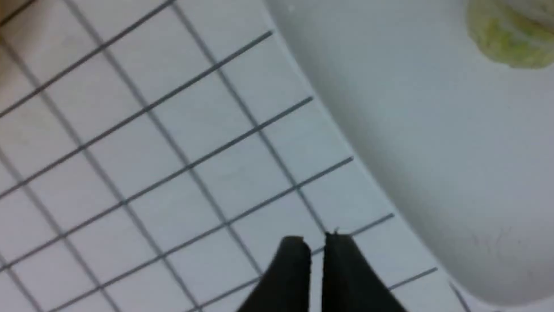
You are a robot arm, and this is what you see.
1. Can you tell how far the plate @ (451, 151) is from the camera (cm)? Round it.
~26 cm.
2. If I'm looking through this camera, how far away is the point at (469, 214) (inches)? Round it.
~10 in.
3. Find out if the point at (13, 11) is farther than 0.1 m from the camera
Yes.
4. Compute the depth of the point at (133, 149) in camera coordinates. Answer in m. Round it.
~0.29 m.
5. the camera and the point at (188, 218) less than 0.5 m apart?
Yes.
